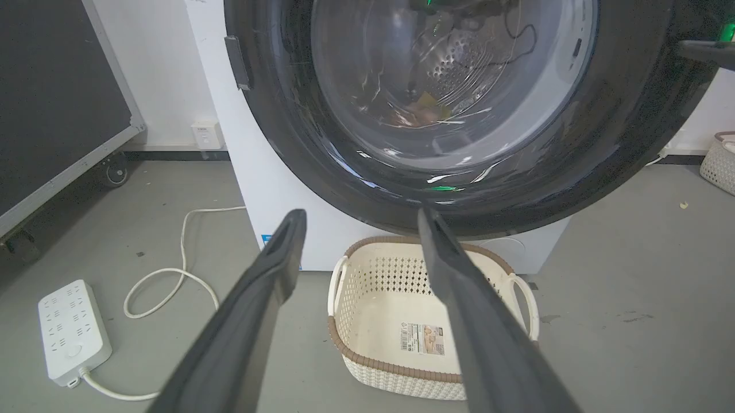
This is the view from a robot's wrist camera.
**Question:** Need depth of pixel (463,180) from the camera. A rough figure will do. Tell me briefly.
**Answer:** Estimated at 42cm.

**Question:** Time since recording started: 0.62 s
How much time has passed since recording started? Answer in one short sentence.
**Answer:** 0.62 seconds have passed since recording started.

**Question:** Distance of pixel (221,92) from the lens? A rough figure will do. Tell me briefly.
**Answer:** It's roughly 39cm from the lens.

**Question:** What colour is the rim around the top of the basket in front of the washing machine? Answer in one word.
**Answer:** Brown

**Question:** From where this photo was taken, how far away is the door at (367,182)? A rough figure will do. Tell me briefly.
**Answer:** Close to 44cm.

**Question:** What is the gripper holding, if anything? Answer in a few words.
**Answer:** Nothing, it is empty.

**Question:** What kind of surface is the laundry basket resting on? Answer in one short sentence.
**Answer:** It is resting on a smooth grey floor.

